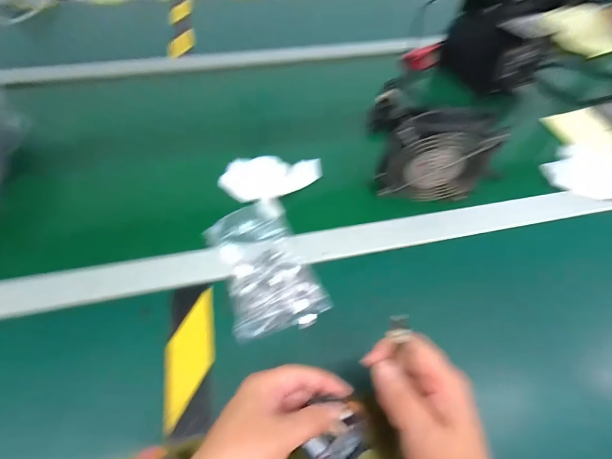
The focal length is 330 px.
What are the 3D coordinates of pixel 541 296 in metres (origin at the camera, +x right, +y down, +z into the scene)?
(0.369, 0.106, 0.511)

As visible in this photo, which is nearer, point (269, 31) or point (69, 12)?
point (69, 12)

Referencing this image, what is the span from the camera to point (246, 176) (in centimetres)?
45.8

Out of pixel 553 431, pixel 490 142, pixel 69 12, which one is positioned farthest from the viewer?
pixel 69 12

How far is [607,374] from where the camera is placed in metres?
0.427

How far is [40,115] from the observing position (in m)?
0.535

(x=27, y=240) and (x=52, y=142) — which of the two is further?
(x=52, y=142)

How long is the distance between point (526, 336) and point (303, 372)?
17.24 inches

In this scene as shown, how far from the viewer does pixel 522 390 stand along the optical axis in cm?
50.7

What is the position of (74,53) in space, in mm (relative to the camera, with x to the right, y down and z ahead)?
(-540, -410, 760)

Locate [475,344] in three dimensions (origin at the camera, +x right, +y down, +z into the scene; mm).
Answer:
(295, 200, 565)

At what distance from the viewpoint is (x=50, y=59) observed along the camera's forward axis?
0.736 m

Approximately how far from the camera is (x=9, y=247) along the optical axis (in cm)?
46.8

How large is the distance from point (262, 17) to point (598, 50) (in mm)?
786

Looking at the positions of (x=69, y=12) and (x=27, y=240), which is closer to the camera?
(x=27, y=240)

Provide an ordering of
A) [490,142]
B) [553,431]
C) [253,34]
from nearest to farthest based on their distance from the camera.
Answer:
1. [490,142]
2. [553,431]
3. [253,34]

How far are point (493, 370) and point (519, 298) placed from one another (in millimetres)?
127

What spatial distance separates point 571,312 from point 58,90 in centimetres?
88.6

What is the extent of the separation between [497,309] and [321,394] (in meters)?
0.430

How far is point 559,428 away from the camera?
0.461 metres

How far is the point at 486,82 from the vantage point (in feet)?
1.965

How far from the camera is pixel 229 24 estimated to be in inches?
32.47

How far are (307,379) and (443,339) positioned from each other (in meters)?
0.423
